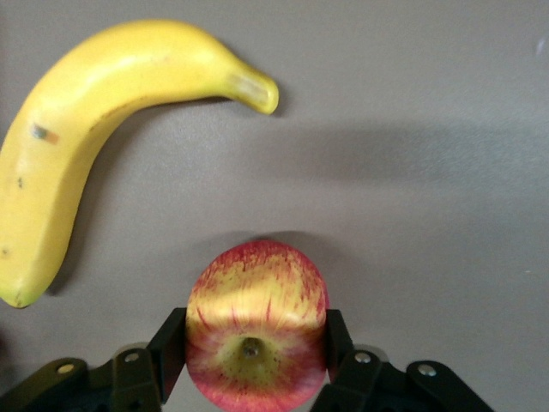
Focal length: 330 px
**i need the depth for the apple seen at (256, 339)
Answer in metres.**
Depth: 0.141 m.

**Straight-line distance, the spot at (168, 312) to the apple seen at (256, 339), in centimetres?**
Somewhere around 8.9 cm.

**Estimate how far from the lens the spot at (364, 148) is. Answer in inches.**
That's 7.2 in.

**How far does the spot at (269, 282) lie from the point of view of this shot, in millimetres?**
I'd say 137 mm.

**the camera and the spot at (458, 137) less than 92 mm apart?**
No

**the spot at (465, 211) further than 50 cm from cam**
No

